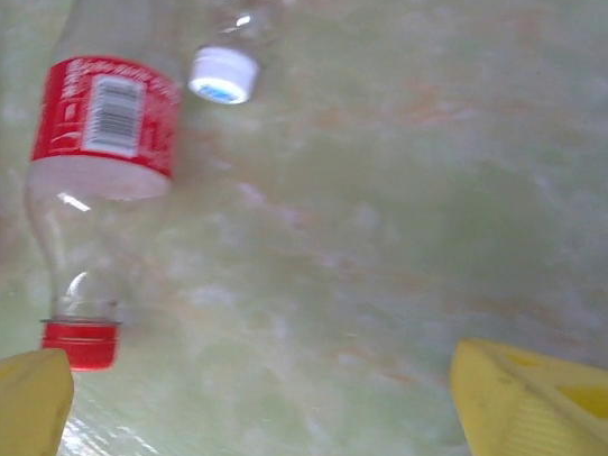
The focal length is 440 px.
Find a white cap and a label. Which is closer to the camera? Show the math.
White cap: pixel (222, 78), depth ≈ 21.0 cm
Label: pixel (108, 108), depth ≈ 17.7 cm
Comparison: 17.7 < 21.0
Closer: label
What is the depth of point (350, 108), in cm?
23.2
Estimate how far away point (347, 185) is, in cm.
22.1
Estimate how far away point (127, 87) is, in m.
0.183
